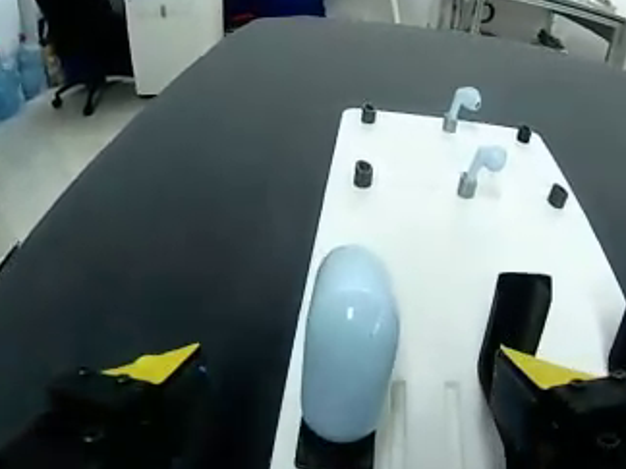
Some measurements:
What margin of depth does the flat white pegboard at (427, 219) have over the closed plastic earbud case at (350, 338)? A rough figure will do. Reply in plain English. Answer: 4 in more distance.
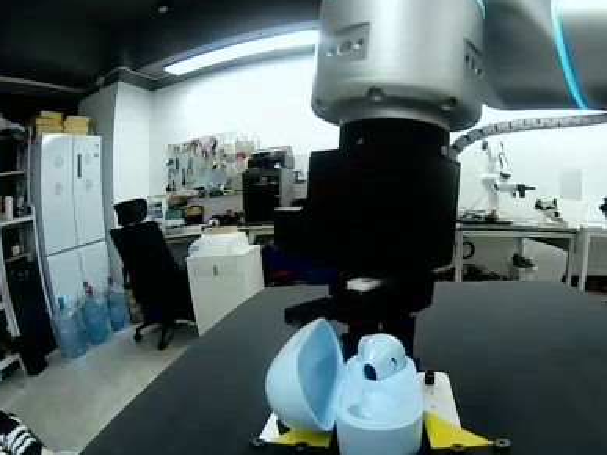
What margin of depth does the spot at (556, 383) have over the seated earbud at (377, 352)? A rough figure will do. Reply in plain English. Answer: 5 in more distance.
